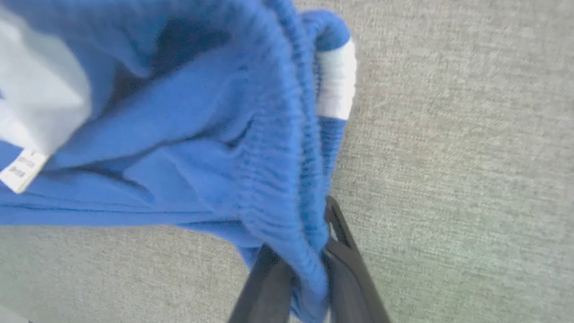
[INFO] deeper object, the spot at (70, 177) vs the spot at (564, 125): the spot at (70, 177)
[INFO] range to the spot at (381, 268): 10.7 cm
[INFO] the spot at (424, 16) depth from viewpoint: 10.1 cm
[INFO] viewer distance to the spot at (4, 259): 18.7 cm
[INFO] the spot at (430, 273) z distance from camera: 10.2 cm
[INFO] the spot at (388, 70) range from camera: 10.4 cm
